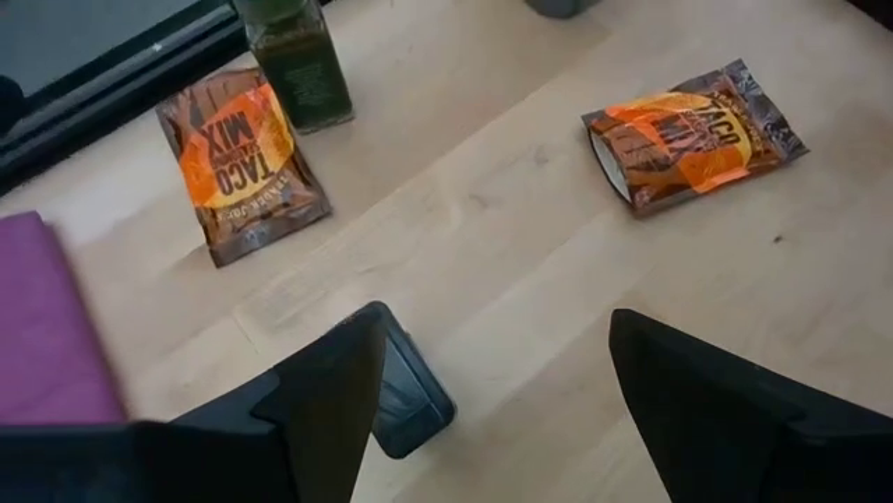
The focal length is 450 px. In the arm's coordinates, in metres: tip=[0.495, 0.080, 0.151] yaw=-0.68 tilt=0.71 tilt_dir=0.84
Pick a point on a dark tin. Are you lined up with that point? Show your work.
Dark tin: pixel (406, 403)
Spot straight below the gripper: (458, 387)
Error right in the image ≈ -0.024 m
Error up in the image ≈ -0.012 m
Image right, in the arm's axes = (cos(yaw), sin(yaw)) = (cos(-0.68), sin(-0.68)) = (0.778, -0.629)
Image up, in the arm's axes = (-sin(yaw), cos(yaw)) = (0.629, 0.778)
Move = error right × image right + error up × image up = -0.024 × (0.778, -0.629) + (-0.012) × (0.629, 0.778) = (-0.026, 0.006) m
Goal = tip + move = (0.495, 0.080) + (-0.026, 0.006) = (0.469, 0.086) m
Distance to move = √((-0.026)² + 0.006²) = 0.027 m
Lined up (within 0.02 m)? 0.027 ≥ 0.02, so no
